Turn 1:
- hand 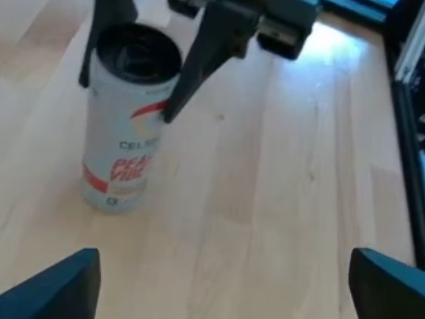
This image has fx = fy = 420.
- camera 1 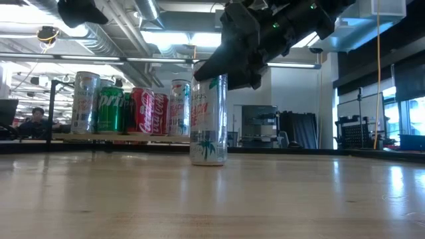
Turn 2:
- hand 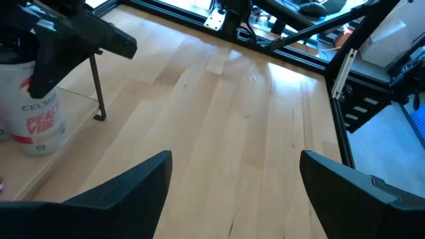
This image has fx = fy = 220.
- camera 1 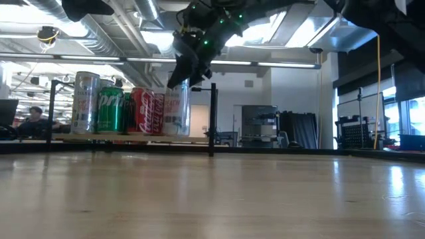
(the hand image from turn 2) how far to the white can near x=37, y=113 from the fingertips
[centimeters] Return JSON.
{"answer_cm": 25.6}
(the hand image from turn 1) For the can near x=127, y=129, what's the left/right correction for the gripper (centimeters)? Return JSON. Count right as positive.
{"right_cm": -4.7}
